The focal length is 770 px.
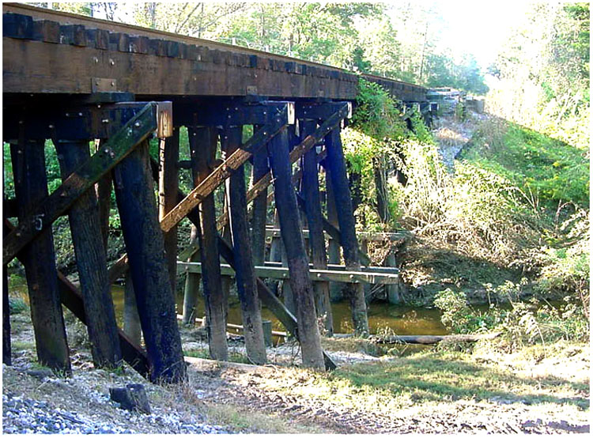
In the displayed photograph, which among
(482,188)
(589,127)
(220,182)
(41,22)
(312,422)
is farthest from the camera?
(589,127)

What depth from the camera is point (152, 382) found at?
4.79 m

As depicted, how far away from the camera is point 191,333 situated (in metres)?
9.21

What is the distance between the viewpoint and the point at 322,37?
25.3 m

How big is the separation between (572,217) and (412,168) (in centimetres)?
285

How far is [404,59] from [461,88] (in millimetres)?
2694

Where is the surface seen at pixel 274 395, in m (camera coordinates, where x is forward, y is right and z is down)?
(5.82, -0.17, 1.34)

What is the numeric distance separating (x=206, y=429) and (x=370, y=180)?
9264mm

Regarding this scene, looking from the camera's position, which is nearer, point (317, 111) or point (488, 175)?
point (317, 111)

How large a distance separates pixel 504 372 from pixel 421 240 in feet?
20.3

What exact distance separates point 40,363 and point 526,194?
451 inches

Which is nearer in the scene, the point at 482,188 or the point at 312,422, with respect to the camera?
the point at 312,422

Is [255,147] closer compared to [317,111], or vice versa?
[255,147]

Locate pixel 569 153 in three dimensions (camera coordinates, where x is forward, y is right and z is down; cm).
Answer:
(1647, 587, -140)

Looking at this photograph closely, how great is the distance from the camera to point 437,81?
31.8 metres

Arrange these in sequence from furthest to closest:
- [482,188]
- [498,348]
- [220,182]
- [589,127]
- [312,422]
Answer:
[589,127] > [482,188] > [498,348] > [220,182] > [312,422]

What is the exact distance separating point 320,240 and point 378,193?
400cm

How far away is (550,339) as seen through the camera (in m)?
8.51

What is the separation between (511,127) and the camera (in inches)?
759

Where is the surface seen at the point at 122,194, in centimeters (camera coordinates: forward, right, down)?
(450, -102, -14)

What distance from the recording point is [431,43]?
33.3 metres

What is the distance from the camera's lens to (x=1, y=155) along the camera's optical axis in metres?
3.85

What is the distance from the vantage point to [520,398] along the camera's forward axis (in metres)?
6.15
